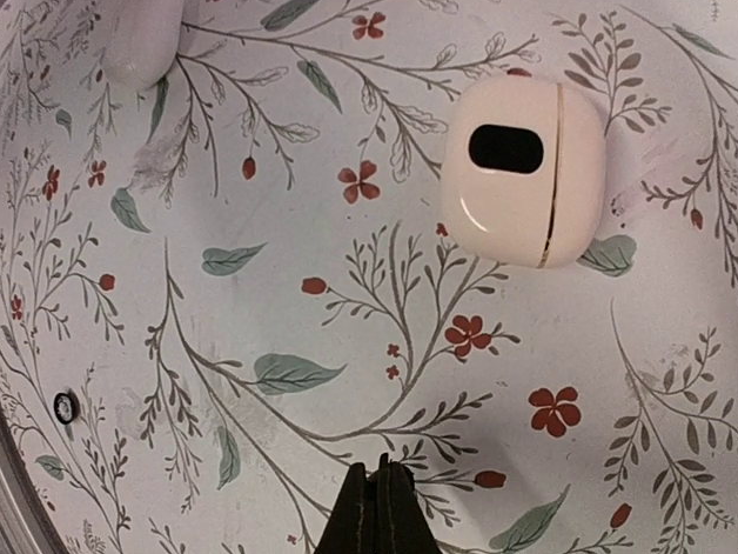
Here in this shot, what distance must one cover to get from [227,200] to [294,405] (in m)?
0.07

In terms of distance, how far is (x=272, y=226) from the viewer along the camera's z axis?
13.2 centimetres

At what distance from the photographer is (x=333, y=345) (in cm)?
12.4

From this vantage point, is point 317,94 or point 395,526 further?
point 317,94

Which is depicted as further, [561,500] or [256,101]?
[256,101]

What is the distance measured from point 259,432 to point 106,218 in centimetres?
11.6

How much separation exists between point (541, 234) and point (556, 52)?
7.3 cm

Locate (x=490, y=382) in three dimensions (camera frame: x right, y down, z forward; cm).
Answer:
(3.6, 3.1, 11.2)

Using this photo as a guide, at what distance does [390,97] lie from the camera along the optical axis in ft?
0.41

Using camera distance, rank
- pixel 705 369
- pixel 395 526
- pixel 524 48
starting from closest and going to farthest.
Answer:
1. pixel 395 526
2. pixel 705 369
3. pixel 524 48

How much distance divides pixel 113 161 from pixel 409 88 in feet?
0.45

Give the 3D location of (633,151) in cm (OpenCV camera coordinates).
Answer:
(8.5, -4.0, 10.4)

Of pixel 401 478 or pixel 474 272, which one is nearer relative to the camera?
pixel 401 478

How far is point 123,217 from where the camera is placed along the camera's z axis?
0.493 feet

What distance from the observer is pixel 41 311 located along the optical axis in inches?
6.46

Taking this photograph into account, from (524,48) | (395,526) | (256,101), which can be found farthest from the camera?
(256,101)

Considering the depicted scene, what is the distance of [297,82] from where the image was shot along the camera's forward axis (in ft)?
0.44

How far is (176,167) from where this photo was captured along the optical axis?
0.14 m

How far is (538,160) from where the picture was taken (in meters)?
0.09

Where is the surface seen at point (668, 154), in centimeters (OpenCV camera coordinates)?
(9.7, -4.0, 10.1)

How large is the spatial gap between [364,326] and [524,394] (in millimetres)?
53

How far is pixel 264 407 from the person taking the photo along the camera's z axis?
0.13 metres

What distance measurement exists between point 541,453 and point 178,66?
20.7 centimetres
